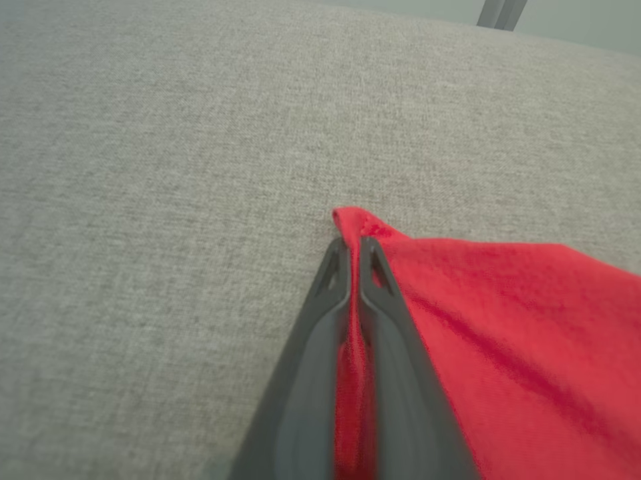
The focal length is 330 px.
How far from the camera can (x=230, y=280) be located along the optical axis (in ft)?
0.32

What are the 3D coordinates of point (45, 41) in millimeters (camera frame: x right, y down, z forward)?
(-148, -107, 173)

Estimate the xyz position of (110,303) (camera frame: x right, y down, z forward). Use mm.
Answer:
(-58, 17, 93)

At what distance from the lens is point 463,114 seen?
0.469 feet

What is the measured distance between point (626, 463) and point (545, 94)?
0.16m

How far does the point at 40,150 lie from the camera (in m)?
0.12

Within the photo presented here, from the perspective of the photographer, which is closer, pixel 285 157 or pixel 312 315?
pixel 312 315

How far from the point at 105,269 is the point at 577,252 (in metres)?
0.15

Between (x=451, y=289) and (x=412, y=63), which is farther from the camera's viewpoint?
(x=412, y=63)

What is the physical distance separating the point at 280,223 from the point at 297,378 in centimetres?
5.6

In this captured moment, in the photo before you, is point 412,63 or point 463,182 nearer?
point 463,182

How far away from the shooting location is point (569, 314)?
0.294 ft

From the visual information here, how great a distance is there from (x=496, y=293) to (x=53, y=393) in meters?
0.12

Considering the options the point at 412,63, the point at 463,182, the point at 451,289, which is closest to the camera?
the point at 451,289

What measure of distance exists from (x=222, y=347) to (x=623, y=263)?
131 millimetres

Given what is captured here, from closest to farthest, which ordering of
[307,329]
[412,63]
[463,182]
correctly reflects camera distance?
1. [307,329]
2. [463,182]
3. [412,63]

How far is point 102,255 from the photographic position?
0.10m

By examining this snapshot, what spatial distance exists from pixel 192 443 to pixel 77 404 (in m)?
0.03

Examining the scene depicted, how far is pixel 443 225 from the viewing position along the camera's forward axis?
10.9cm

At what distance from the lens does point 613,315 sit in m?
0.09

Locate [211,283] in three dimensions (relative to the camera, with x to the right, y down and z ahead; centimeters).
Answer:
(-3.1, 1.2, 9.7)

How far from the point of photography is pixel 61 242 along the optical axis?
10.3 cm

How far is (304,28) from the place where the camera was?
188 millimetres
